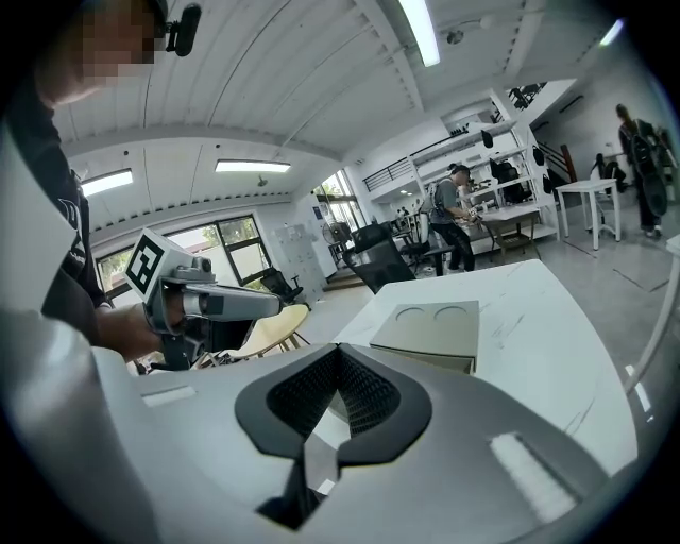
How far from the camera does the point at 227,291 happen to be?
147mm

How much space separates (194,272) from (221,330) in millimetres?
83

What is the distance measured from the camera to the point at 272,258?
3820mm

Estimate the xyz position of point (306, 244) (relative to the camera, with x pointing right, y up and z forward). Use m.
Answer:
(-0.906, 0.547, 4.000)

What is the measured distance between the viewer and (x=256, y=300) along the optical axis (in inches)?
6.10

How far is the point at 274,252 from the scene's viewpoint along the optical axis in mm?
3570

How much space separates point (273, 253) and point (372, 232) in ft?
9.870

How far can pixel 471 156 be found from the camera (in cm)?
484.6

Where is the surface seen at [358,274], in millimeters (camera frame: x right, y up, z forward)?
(120, -61, 1162)

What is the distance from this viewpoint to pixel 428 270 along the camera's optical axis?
2633mm

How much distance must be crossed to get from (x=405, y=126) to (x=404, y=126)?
3.2cm

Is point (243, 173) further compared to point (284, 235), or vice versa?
point (284, 235)

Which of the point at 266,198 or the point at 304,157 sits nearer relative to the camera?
the point at 304,157

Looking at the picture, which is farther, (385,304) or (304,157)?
(304,157)

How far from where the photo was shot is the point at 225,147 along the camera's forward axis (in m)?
1.598

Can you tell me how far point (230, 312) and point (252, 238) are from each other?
13.552ft

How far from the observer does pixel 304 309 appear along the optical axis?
1072 mm

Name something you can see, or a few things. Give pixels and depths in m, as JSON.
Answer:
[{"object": "box", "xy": [431, 329], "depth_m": 0.327}]
